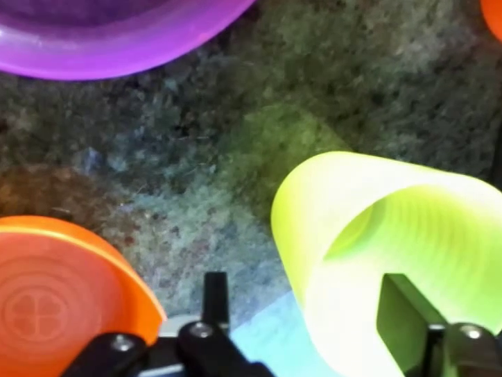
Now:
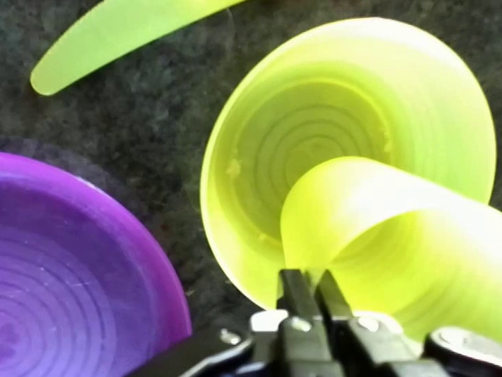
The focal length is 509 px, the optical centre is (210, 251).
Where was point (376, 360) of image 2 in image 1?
on the gripper
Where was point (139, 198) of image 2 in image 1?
out of view
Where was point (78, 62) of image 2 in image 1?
out of view
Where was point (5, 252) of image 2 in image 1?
out of view
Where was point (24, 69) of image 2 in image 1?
out of view
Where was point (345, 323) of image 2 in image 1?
on the gripper
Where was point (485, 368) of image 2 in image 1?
on the gripper
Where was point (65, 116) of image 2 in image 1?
out of view
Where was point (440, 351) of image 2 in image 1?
on the gripper
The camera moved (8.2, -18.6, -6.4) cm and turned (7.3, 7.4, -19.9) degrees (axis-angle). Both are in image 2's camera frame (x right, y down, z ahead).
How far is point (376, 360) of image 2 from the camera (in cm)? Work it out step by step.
Same point in image 1: it moves with the camera, so can't triangulate
Depth by eye ~ 10.8 cm
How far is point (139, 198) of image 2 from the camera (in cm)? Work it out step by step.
Same point in image 1: out of view, so can't triangulate
Depth by eye ~ 23.4 cm
